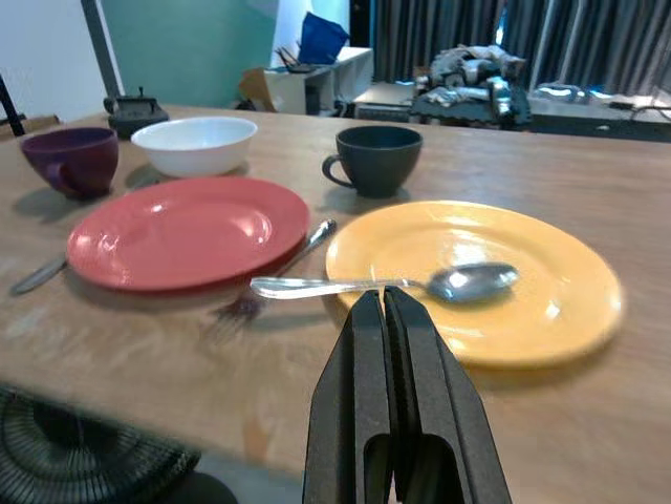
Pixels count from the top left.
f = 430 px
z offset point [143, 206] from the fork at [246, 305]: 11.6 centimeters
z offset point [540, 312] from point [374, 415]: 22.0 centimeters
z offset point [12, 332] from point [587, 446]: 8.5 centimeters
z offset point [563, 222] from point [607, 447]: 23.1 centimeters
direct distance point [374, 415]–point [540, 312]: 25.6 centimeters
